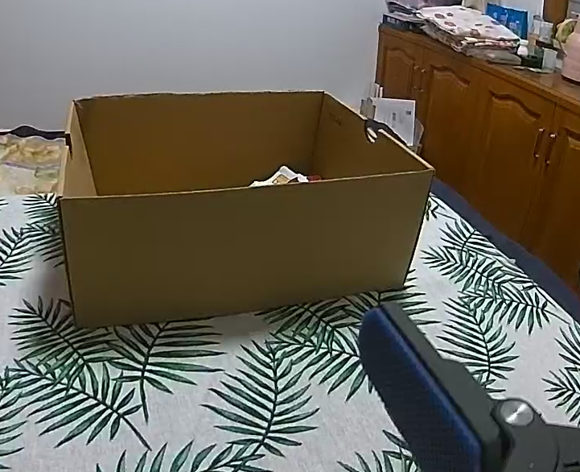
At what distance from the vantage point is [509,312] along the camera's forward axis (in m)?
0.464

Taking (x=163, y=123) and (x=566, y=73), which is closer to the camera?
(x=163, y=123)

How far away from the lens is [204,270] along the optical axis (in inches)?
15.09

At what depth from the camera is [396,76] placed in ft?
7.585

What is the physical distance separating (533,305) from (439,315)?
118 millimetres

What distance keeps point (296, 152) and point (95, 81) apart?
1722 millimetres

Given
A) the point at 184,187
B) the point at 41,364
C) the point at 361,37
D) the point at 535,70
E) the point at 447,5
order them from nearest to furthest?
the point at 41,364 < the point at 184,187 < the point at 535,70 < the point at 447,5 < the point at 361,37

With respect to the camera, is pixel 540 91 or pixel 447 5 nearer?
pixel 540 91

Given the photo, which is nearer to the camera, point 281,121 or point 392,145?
point 392,145

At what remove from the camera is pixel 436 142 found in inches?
83.48

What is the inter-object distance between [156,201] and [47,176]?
3.222ft

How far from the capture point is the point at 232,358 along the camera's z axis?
1.241 feet

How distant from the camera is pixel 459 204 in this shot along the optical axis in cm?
125.8

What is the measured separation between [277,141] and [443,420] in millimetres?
545

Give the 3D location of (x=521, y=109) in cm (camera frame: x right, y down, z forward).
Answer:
(85.4, -40.1, 159.7)

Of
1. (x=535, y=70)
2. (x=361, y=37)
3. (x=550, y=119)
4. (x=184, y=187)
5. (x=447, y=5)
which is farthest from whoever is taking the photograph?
(x=361, y=37)

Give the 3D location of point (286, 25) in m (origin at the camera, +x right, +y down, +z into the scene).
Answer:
(0.017, -0.977, 2.190)

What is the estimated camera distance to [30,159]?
1.205m

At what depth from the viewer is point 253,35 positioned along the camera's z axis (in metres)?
2.159

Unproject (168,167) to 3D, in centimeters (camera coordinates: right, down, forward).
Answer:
(-14.4, -8.1, 57.1)

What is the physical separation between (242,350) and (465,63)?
5.898 feet

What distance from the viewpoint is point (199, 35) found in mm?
2066

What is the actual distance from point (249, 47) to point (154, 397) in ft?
6.893
